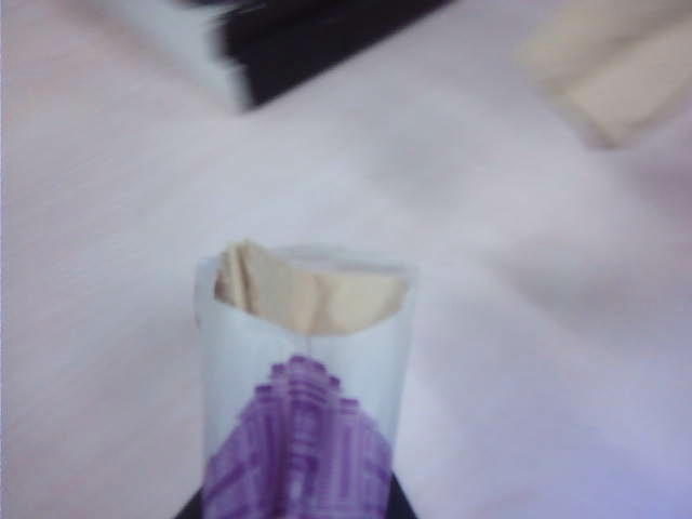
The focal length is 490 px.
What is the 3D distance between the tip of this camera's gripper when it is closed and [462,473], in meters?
0.101

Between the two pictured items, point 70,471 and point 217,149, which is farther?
point 217,149

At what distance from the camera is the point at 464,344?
20.4 centimetres

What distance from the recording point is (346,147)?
266mm

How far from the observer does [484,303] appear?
215mm

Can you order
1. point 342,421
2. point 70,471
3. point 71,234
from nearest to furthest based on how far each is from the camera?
point 342,421, point 70,471, point 71,234

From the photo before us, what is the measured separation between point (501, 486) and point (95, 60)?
1.046 feet

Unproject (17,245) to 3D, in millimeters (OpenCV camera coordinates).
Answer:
(-153, -7, 224)

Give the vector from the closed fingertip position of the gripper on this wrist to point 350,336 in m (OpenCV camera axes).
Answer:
(0.007, -0.007, 0.105)

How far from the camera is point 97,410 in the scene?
0.605ft

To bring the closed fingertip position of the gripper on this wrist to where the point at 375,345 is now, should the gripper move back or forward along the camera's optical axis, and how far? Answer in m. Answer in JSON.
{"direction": "forward", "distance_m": 0.105}

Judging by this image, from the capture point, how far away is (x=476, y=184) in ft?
0.833

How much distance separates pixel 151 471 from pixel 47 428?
0.044 m

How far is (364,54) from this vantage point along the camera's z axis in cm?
31.3

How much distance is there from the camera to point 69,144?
26.1 centimetres

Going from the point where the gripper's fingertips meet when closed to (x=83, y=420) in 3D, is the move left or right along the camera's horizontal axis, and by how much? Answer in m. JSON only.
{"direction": "left", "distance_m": 0.091}

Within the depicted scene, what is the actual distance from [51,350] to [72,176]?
96 millimetres

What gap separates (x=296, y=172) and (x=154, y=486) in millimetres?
155

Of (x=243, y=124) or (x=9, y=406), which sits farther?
(x=243, y=124)

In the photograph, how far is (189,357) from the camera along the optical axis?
0.197 meters

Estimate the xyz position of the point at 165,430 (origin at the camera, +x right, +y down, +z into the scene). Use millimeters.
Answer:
(-69, 62, 181)

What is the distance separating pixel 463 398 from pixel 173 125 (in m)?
0.207

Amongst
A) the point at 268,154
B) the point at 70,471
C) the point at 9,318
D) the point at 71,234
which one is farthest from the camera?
the point at 268,154

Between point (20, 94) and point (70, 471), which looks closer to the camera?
point (70, 471)

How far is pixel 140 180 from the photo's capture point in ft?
0.815

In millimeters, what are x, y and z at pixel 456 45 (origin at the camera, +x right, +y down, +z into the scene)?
(66, -140, 321)

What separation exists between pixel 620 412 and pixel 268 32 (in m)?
0.248
